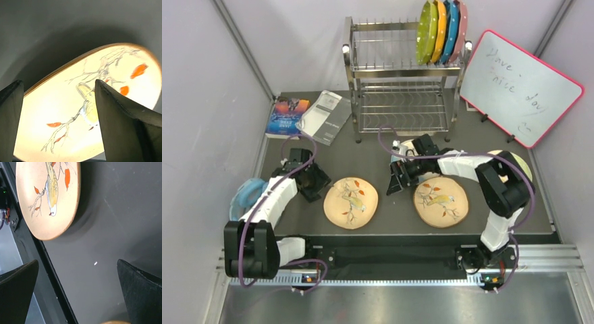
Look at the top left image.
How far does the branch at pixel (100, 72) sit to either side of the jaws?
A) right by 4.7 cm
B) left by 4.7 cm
A

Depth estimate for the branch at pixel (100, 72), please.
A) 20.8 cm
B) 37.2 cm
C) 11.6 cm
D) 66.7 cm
A

